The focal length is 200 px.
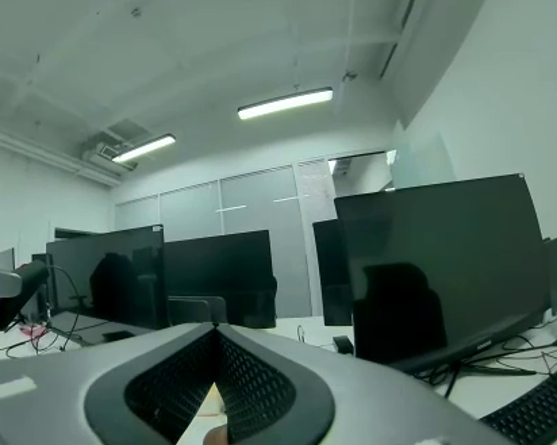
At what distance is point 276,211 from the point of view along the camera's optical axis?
2.84 metres

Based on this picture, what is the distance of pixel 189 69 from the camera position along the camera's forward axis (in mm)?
2113

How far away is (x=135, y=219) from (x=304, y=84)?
3.59m

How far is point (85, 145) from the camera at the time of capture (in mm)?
2512

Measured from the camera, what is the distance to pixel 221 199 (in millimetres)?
2929

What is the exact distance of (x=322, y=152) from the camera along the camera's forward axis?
2.89 m

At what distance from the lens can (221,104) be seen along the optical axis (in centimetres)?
295.3

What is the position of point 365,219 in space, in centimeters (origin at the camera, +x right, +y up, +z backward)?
(17.1, 0.6, -40.7)

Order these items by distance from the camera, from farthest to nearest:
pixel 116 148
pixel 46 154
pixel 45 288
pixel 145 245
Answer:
1. pixel 116 148
2. pixel 46 154
3. pixel 45 288
4. pixel 145 245

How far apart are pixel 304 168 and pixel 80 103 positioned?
3.40m

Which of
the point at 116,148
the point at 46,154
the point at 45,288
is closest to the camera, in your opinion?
the point at 45,288

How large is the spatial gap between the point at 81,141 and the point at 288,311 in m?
4.46

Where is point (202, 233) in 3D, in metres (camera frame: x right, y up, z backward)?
(-1.124, -0.161, -2.889)

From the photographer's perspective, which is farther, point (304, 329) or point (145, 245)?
point (304, 329)

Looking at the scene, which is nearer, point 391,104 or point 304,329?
point 304,329

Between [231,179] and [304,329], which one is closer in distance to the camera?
[304,329]

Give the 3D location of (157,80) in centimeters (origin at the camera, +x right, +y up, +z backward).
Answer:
(-148.3, 194.3, -208.7)

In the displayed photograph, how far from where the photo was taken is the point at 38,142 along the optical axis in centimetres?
151.7

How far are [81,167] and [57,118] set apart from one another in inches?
35.40

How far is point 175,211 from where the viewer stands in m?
2.98

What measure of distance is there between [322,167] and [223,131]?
1.61m

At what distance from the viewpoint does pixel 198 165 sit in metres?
3.03

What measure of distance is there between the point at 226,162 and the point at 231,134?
0.48 meters
